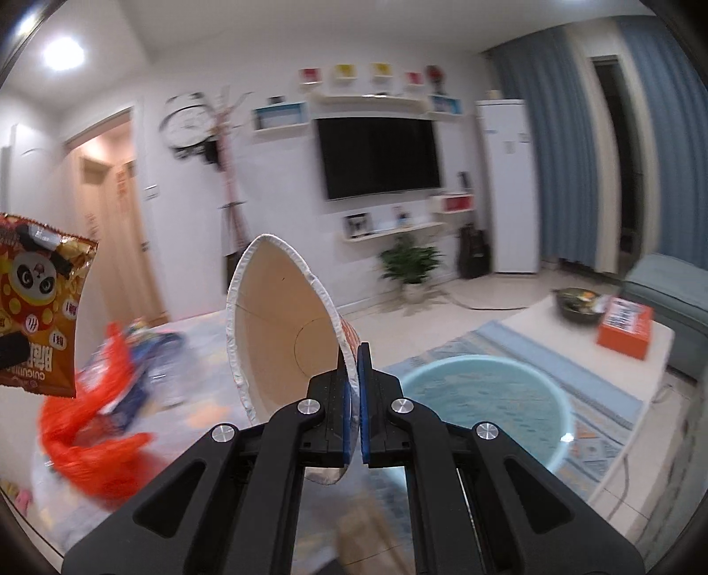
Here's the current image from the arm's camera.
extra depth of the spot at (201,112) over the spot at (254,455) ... 1.33 m
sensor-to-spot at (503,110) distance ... 1.82 m
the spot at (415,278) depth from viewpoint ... 2.07 m
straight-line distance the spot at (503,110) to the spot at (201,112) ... 2.50 m
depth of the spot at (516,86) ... 1.90 m
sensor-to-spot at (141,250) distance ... 2.67 m
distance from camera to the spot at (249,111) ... 1.54 m
